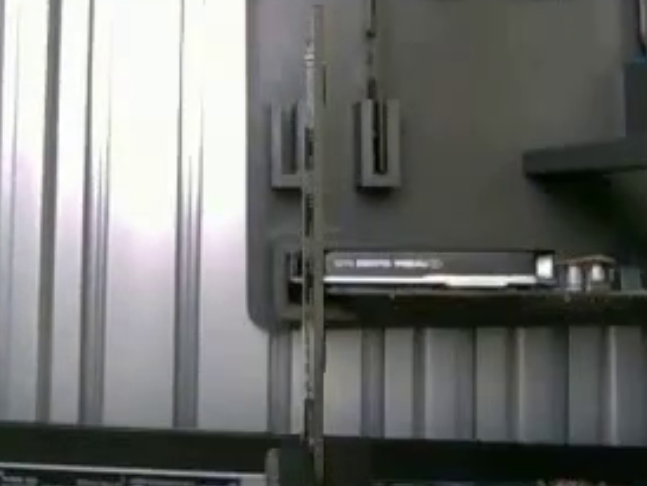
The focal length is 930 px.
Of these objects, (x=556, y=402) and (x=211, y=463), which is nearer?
(x=211, y=463)

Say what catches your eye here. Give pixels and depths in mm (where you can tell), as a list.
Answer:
- ram (310, 260)
- tray (433, 74): 392 mm

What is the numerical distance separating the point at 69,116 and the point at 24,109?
1.9 centimetres

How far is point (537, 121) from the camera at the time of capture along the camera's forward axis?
1.307 feet

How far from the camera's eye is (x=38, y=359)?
0.388 m

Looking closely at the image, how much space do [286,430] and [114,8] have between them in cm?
19.4

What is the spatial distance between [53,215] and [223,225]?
0.072 m

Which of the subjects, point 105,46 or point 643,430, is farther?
point 643,430

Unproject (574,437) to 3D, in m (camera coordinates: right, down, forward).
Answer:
(0.105, 0.081, 0.415)

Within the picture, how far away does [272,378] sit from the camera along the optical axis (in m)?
0.401

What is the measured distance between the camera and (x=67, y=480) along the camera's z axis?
37.5cm

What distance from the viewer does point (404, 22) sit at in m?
0.390

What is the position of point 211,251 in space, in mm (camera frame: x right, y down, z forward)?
(-48, 3, 396)

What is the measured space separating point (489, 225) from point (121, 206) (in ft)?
0.507

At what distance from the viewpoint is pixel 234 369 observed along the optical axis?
1.308 ft

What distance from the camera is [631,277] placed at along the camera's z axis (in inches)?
12.92

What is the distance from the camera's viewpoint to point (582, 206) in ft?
1.315
